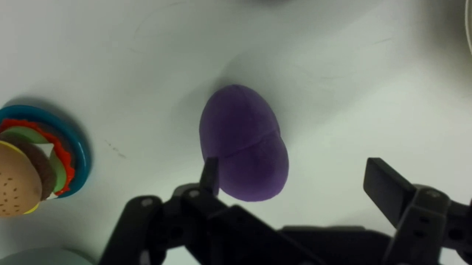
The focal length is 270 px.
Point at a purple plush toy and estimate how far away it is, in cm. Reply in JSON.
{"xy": [245, 144], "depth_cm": 17.6}
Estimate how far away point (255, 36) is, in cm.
21.2
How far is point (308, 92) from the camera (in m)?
0.222
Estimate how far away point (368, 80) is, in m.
0.214
